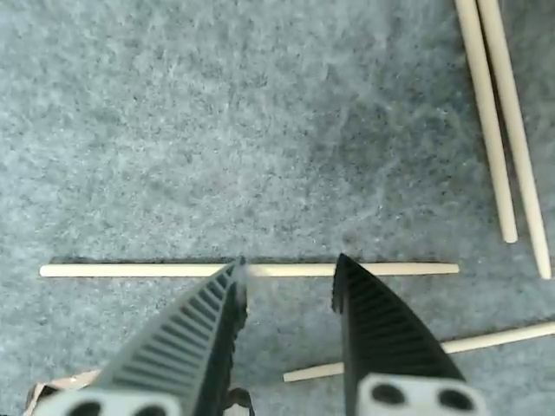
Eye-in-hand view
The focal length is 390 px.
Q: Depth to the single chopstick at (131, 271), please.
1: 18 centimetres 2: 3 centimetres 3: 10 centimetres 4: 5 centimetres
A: 1
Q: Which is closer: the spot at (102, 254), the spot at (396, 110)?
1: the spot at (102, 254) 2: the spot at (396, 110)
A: 2
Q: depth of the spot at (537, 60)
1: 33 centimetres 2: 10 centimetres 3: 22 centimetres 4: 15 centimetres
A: 4
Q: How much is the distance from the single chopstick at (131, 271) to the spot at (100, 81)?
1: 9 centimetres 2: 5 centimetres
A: 1
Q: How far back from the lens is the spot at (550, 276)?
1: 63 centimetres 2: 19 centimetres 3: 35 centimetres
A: 2
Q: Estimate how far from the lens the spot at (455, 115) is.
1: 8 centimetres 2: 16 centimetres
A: 2
